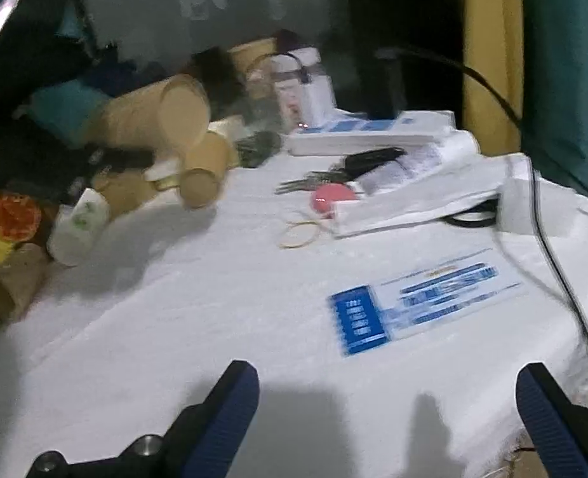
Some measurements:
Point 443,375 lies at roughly 19 cm from the camera.
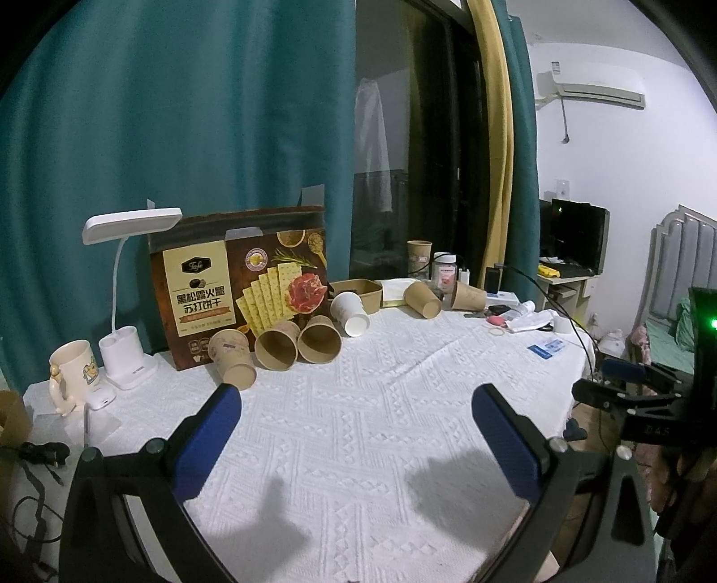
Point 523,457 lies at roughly 6 cm from the camera.
